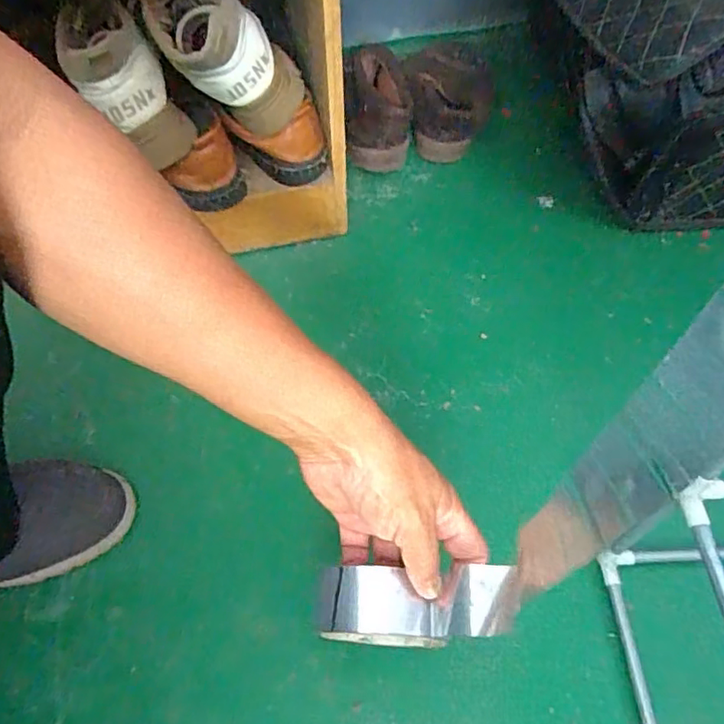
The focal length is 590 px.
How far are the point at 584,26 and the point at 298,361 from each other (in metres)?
0.70

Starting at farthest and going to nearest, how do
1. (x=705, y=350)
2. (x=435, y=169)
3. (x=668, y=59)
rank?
(x=435, y=169), (x=668, y=59), (x=705, y=350)

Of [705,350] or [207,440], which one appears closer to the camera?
[705,350]

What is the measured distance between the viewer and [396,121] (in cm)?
76.9

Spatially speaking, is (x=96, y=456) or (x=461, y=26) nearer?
(x=96, y=456)

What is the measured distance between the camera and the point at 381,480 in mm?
349

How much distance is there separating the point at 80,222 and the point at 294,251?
491 millimetres

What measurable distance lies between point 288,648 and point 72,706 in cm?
16.7

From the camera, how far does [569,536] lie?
29.1cm

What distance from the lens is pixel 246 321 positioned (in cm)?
32.0

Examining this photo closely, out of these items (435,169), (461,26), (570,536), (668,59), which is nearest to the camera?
(570,536)

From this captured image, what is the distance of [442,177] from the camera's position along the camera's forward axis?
817 mm

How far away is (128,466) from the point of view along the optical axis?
59.4 centimetres

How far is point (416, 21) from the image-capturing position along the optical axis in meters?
1.02

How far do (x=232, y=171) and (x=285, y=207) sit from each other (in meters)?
0.08

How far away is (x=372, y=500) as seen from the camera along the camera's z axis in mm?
354

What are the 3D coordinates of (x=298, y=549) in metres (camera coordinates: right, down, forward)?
(-0.058, 0.167, 0.537)

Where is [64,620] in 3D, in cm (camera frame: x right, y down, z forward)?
(-25.1, 21.6, 50.7)

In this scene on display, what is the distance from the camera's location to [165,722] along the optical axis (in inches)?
17.98

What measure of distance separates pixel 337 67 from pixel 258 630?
520 mm

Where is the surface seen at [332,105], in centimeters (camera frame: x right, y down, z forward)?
(-3.1, -26.6, 59.8)

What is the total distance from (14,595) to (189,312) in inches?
14.51

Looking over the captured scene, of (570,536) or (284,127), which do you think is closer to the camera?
(570,536)
